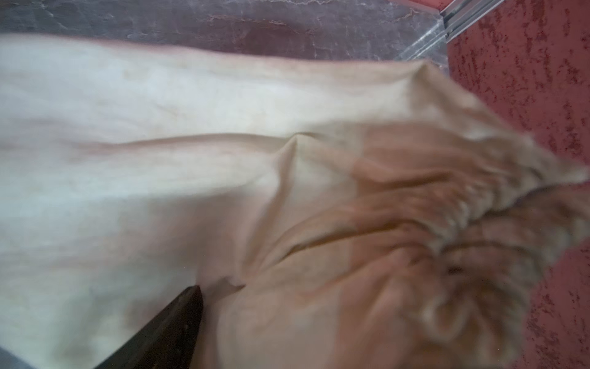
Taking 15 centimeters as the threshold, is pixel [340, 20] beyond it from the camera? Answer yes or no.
Yes.
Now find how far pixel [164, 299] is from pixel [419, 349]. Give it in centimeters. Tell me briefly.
Somewhere around 12.6 centimeters.
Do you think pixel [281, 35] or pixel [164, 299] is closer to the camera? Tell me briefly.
Going with pixel [164, 299].
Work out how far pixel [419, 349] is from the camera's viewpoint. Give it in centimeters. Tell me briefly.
Around 7.3 centimeters.
